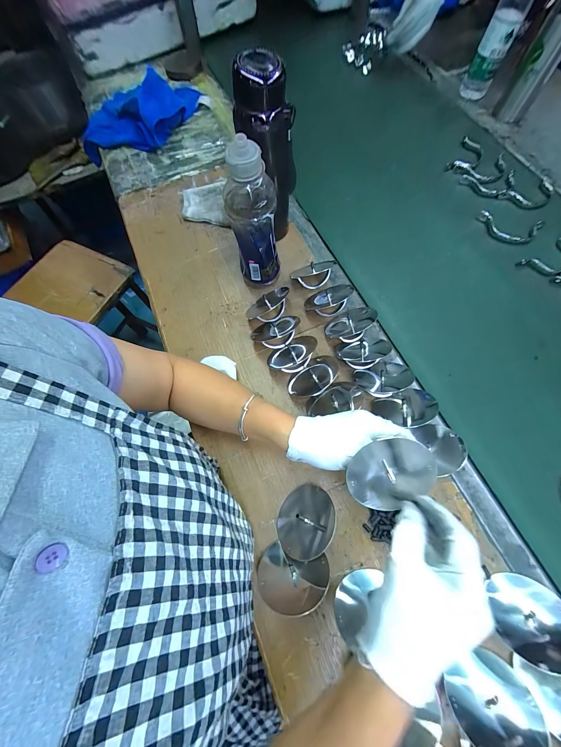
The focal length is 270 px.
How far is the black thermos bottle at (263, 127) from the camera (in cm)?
43.4
